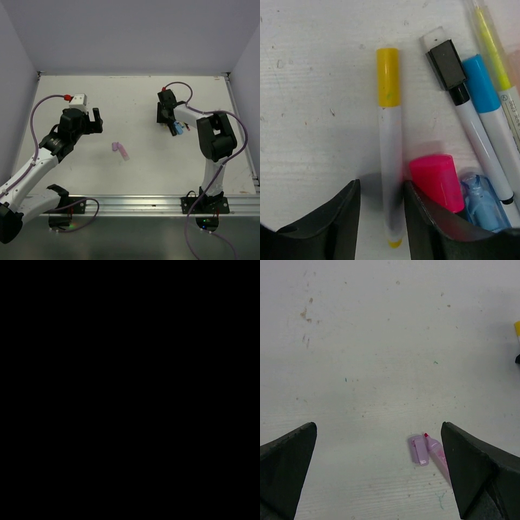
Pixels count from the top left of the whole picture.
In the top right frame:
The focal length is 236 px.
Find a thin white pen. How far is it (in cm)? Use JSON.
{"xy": [390, 131], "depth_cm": 12.9}
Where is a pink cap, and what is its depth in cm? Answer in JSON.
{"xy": [437, 179], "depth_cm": 13.1}
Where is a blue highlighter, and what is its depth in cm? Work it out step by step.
Location: (480, 206)
Endpoints: (465, 211), (497, 197)
Size in pixels = √((497 − 465)² + (211 − 197)²) = 35 px
Physical size ≈ 2.1 cm
Distance from the camera = focal length × physical size / size in pixels = 236 × 2.1 / 35 = 14.2 cm
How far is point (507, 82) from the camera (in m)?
0.12
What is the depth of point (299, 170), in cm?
14.9
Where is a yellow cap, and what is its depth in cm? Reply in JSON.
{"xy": [387, 68], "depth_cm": 12.0}
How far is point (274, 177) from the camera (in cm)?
15.1
